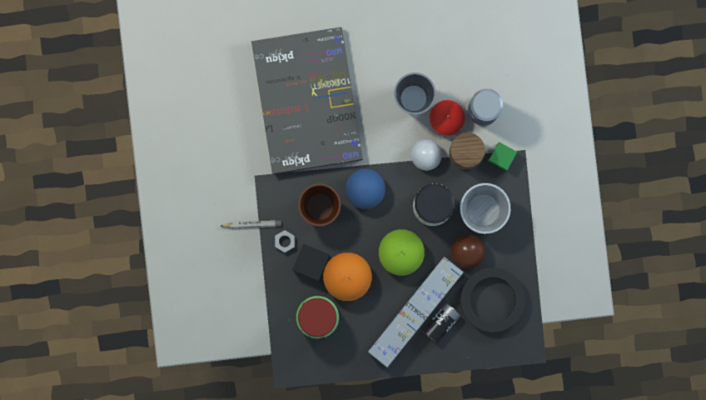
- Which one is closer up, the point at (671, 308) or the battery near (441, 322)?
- the battery near (441, 322)
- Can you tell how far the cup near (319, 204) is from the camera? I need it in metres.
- about 5.24 metres
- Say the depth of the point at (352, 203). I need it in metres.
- about 5.21 metres
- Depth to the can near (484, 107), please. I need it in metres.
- about 5.12 metres
